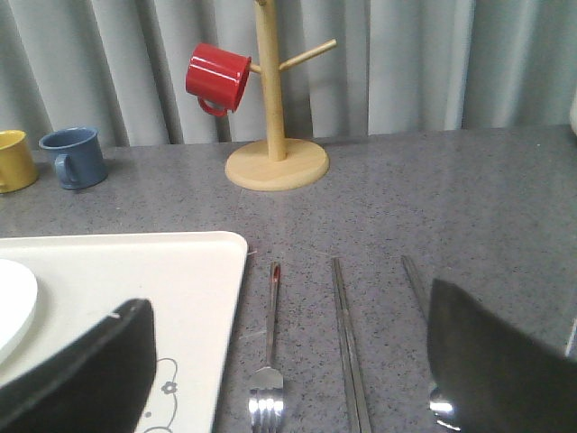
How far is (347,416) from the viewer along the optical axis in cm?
30.9

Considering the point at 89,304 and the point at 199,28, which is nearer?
the point at 89,304

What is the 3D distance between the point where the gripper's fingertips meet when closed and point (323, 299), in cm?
29.5

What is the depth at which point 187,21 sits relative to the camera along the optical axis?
65.7cm

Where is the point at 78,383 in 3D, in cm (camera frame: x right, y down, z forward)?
(-3.6, 3.1, 7.8)

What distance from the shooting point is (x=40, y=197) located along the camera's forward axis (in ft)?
2.018

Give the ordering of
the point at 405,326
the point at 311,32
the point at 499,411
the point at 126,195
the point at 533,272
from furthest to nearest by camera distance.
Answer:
the point at 311,32
the point at 126,195
the point at 533,272
the point at 405,326
the point at 499,411

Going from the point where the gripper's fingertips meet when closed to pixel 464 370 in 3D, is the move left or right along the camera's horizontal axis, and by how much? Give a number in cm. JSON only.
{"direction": "right", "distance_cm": 3.6}

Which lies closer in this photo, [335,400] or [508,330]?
[508,330]

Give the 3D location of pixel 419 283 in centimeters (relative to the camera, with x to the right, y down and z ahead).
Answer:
(12.4, 7.2, 41.2)

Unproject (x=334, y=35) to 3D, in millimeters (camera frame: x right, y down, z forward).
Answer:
(71, -247, 647)

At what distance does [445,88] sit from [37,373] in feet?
2.288

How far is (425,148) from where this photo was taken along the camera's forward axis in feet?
2.152

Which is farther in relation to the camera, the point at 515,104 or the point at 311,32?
the point at 515,104

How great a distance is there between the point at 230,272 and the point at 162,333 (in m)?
0.090

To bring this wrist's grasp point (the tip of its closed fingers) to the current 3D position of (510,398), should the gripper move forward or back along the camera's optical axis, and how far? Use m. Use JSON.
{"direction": "back", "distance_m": 0.038}

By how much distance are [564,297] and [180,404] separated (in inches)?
12.97

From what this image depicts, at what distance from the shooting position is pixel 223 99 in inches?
22.40

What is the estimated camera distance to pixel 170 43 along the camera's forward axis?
2.189 feet

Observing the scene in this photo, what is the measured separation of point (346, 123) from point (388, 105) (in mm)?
72

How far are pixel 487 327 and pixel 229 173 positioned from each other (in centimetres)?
54.7

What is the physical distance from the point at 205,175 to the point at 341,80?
256mm

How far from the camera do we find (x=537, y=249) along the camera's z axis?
44.3 centimetres

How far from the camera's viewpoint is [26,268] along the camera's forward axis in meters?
0.439

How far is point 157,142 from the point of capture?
2.453 ft

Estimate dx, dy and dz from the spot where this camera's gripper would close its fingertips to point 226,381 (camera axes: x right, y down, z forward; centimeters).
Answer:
(-4.8, 10.2, 22.4)

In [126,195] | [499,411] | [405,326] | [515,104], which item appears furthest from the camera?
[515,104]
